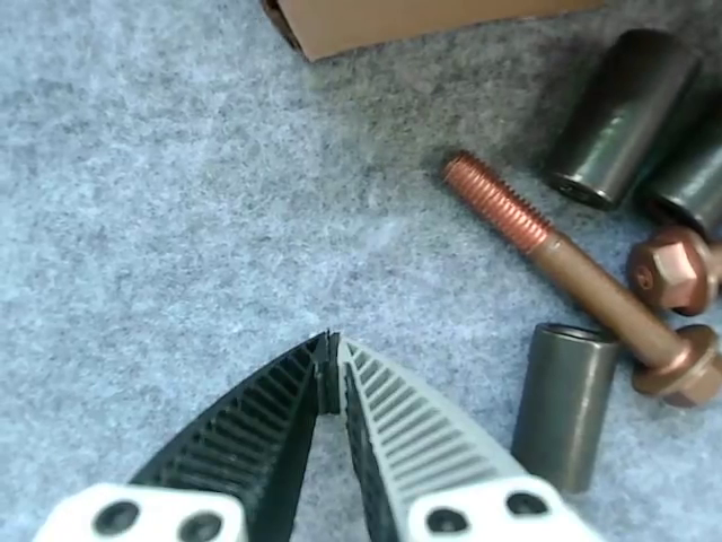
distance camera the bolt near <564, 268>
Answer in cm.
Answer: Around 12.0 cm
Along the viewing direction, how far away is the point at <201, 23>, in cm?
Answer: Around 13.3 cm
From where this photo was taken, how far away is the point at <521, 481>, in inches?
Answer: Around 3.2 in
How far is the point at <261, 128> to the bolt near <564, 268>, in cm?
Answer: Around 8.4 cm
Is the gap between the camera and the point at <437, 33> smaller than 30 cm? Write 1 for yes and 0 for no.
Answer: 1
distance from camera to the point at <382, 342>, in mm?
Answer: Around 135 mm
